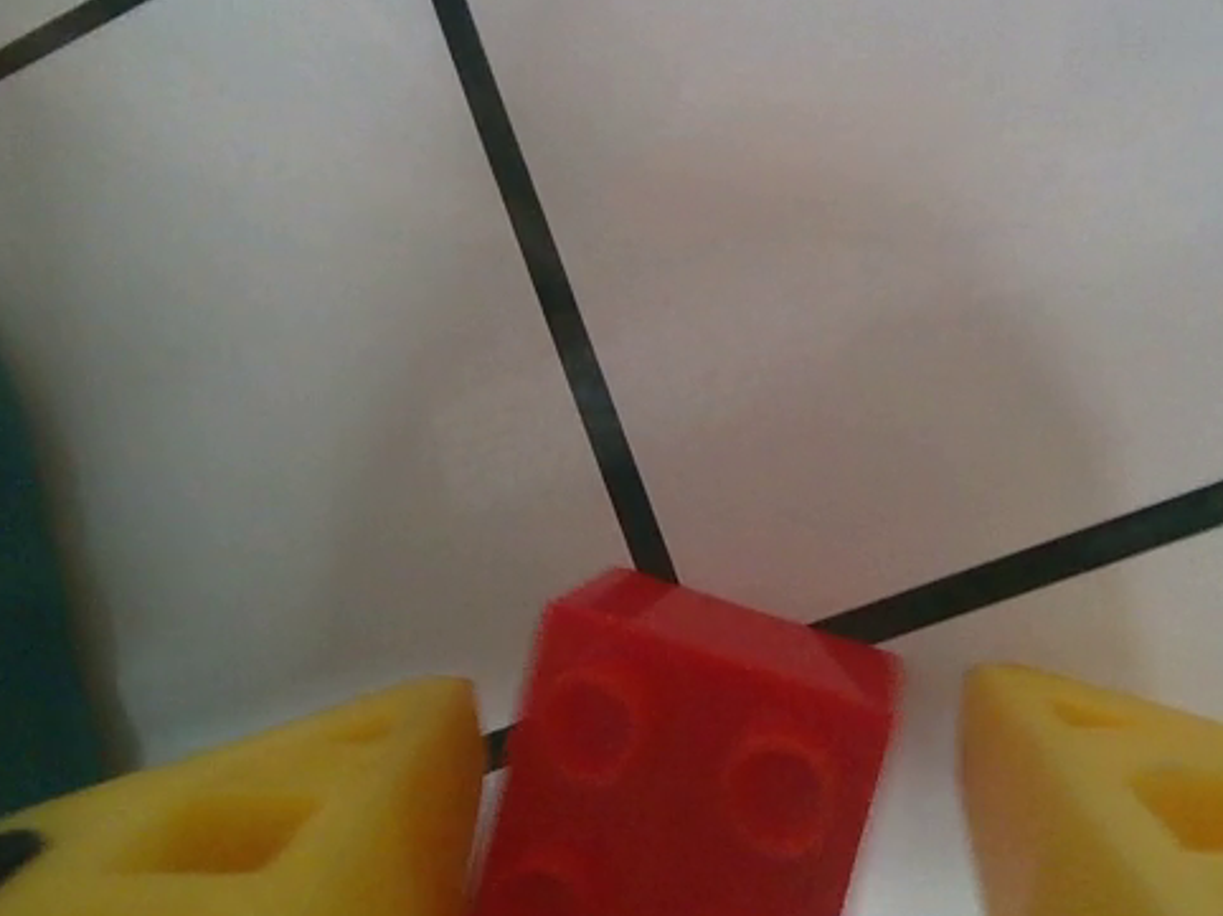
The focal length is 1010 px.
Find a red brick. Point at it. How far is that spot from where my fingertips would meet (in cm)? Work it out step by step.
Where the fingertips would meet: at (716, 725), depth ≈ 9.3 cm
Red brick: at (683, 787), depth ≈ 7.8 cm
Ahead = object depth - fingertip depth = 7.8 - 9.3 = -1.5 cm
Right of the fingertips ≈ -0.3 cm
Down from the fingertips ≈ -0.1 cm
Straight-line distance = √(ahead² + right² + down²) = √((-1.5)² + (-0.3)² + (-0.1)²) = 1.5 cm
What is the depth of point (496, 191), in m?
0.111
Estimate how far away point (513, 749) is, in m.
0.080
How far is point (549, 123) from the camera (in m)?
0.110
